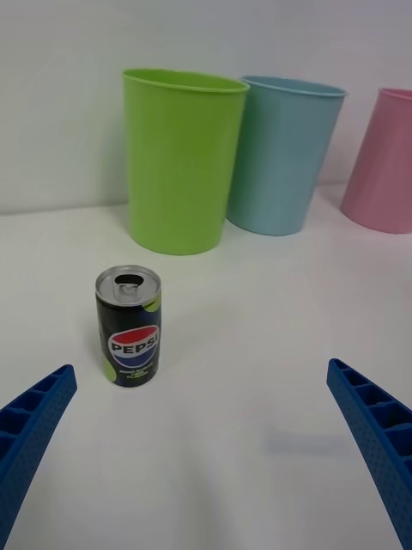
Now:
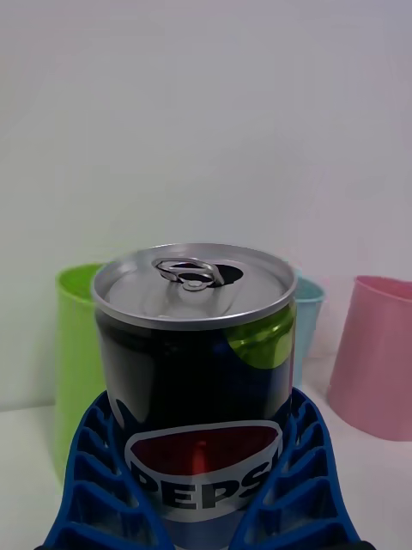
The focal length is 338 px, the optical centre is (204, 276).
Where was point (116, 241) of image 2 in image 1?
[159, 49]
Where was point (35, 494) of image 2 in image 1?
[122, 246]
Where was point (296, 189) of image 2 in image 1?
out of view
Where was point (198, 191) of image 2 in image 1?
out of view
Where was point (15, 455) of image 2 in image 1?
[101, 228]
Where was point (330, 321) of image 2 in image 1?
[351, 143]
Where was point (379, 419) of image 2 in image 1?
[382, 215]
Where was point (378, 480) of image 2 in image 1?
[371, 251]
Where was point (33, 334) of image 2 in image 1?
[98, 140]
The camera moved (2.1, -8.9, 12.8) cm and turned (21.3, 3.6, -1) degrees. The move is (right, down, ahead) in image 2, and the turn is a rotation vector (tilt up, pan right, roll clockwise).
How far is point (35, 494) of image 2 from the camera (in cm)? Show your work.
Same point in image 1: (122, 246)
Lens distortion: small
Without the rotation = (122, 246) rotated by (-21.3, -3.6, 1) degrees = (95, 373)
Disparity in y = 373 - 494 = -121 px
Pixels from centre = 373 - 276 = 97 px
Depth = (focal length · move down - pixels from centre · move ahead) / disparity = (338 · (-8.9) - 97 · 12.8) / (-121) = (-3008.2 - 1241.6) / (-121) = -4249.8 / (-121) = 35.1 cm
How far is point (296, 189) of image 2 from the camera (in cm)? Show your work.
Same point in image 1: out of view, so can't triangulate
Depth by eye ≈ 55.7 cm
